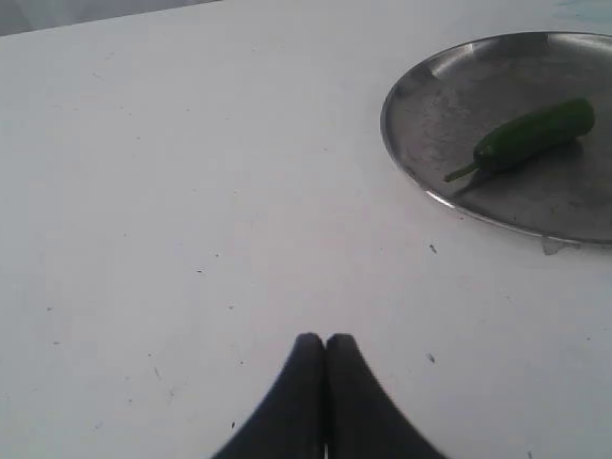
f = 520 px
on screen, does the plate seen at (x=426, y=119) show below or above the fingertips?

above

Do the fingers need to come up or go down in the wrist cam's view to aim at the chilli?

up

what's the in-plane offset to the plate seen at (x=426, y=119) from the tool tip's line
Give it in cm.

right: 8.2 cm / up: 1.1 cm

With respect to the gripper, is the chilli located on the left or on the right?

right

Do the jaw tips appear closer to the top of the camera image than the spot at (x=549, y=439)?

yes

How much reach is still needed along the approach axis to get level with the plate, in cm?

30.9 cm

